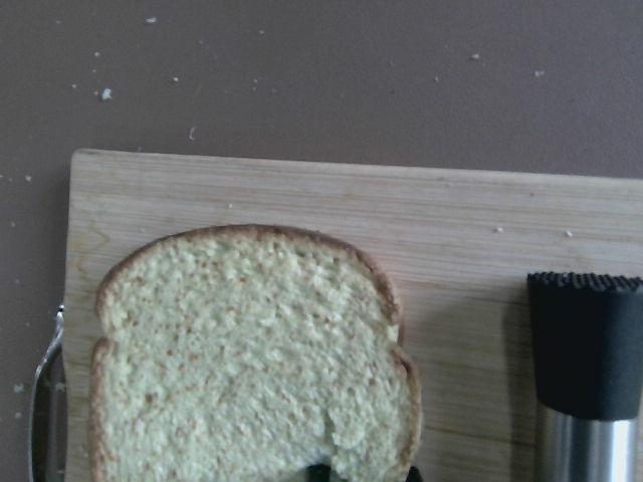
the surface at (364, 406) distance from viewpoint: 14 centimeters
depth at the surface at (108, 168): 18 centimeters
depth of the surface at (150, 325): 16 centimeters
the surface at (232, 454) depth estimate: 15 centimeters
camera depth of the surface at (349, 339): 14 centimeters
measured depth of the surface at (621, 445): 12 centimeters
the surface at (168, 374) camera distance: 16 centimeters
